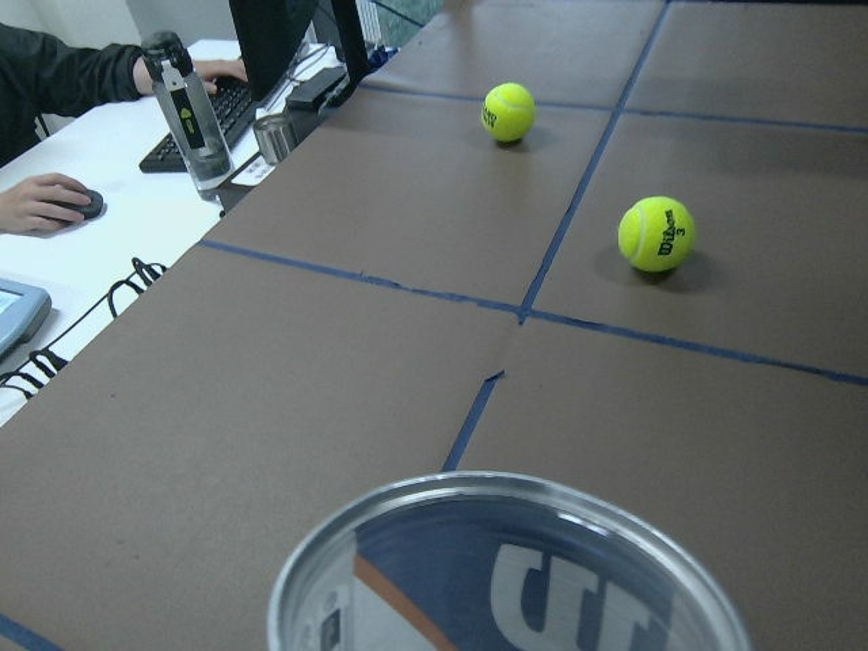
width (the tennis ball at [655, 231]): 66mm
